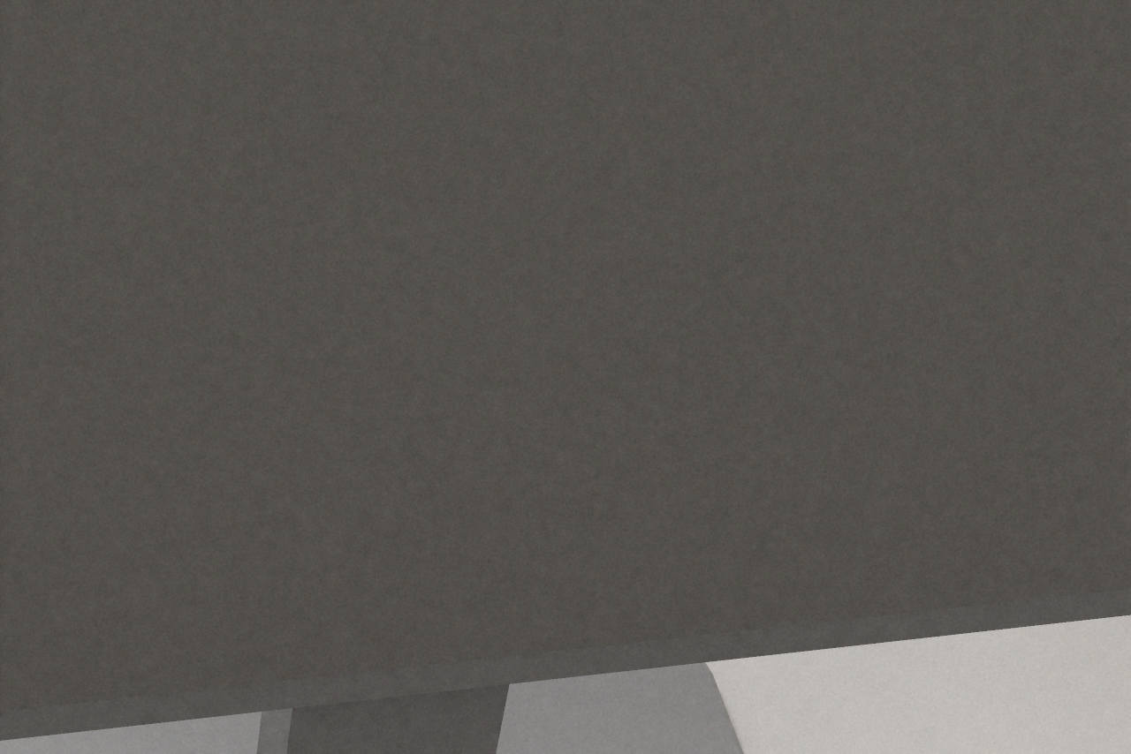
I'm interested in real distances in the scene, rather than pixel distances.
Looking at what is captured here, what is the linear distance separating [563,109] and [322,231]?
0.056 m

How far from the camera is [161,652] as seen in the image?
0.816 m

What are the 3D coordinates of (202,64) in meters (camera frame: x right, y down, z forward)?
(-0.072, -0.062, 0.697)

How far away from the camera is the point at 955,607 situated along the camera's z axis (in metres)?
0.884

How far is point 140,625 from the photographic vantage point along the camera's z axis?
31.79 inches

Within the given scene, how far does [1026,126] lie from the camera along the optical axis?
2.527ft

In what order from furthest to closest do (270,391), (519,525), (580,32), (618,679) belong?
(618,679) > (519,525) > (270,391) > (580,32)

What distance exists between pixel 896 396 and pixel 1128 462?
2.92 inches

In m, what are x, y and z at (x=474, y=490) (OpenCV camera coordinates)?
(-0.021, 0.026, 0.805)

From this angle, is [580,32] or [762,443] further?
[762,443]

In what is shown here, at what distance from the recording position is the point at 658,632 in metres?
0.859

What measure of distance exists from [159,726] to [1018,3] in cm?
32.9

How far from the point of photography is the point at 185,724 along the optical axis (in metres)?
0.939

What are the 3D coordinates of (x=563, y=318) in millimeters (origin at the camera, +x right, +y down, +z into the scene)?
(0, -13, 774)

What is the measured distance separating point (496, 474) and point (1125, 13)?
17.6cm

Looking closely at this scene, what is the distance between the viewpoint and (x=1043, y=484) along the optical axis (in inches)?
33.79

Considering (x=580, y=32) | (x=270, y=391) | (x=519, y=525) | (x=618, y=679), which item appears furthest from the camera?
(x=618, y=679)

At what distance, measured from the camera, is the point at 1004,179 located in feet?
2.559

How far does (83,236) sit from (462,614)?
0.161 meters

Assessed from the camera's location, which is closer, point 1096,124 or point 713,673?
point 1096,124

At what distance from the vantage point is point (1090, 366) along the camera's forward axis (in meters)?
0.832

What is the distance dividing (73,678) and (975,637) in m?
0.308

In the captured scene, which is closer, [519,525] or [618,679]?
[519,525]
